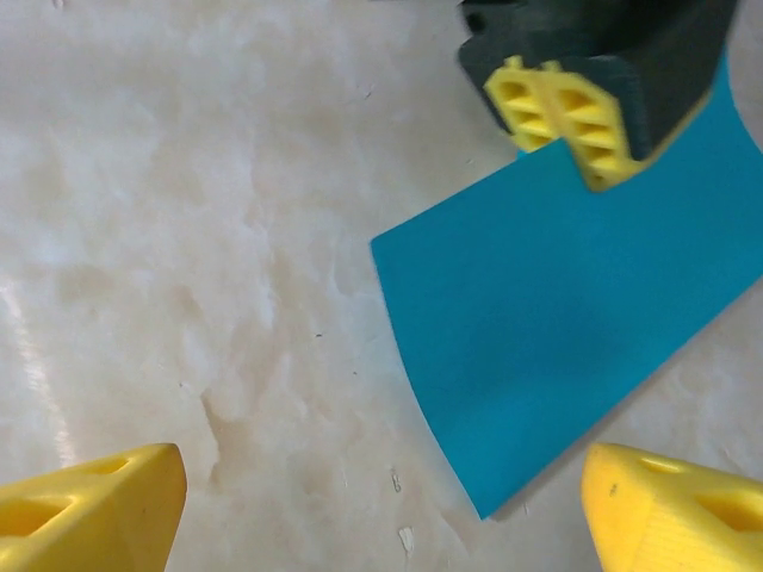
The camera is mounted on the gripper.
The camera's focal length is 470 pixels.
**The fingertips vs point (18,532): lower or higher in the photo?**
higher

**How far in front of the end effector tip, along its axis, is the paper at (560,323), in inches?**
2.6

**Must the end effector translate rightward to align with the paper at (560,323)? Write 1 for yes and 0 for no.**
1

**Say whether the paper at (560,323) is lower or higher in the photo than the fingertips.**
higher

